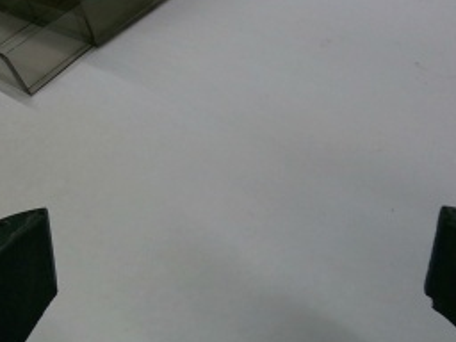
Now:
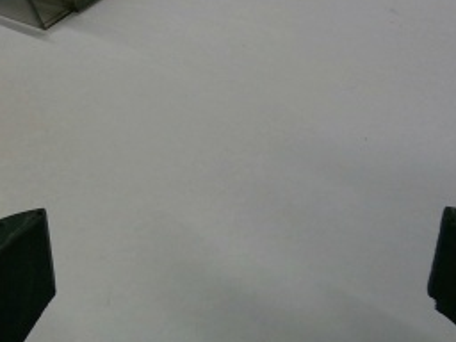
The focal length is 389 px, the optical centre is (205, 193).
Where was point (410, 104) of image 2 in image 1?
[438, 173]
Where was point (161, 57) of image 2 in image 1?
[183, 104]
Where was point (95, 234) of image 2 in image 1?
[119, 303]
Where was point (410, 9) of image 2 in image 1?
[436, 65]
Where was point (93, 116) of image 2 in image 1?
[115, 167]
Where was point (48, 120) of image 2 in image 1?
[70, 168]
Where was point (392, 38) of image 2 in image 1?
[418, 96]
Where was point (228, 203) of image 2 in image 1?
[254, 277]
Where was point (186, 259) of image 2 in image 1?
[212, 337]
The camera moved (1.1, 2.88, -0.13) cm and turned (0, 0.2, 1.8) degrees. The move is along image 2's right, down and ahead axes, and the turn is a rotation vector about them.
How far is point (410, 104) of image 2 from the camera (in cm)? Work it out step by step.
In image 1: (438, 173)
Lens distortion: small
With the camera's turn undone = (438, 173) rotated by (0, -0.2, -1.8) degrees = (435, 166)
Parallax in y = 166 - 104 = 62 px
Pixels from centre = 166 - 193 = -27 px
Depth = (focal length * move down - pixels from centre * move ahead) / parallax = (389 * 2.88 - (-27) * (-0.13)) / 62 = (1120.32 - 3.51) / 62 = 1116.81 / 62 = 18.0 cm
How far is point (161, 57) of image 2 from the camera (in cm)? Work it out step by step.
In image 1: (183, 104)
Lens distortion: small
With the camera's turn undone = (183, 104) rotated by (0, -0.2, -1.8) degrees = (179, 105)
Parallax in y = 105 - 57 = 48 px
Pixels from centre = 105 - 193 = -88 px
Depth = (focal length * move down - pixels from centre * move ahead) / parallax = (389 * 2.88 - (-88) * (-0.13)) / 48 = (1120.32 - 11.44) / 48 = 1108.88 / 48 = 23.1 cm
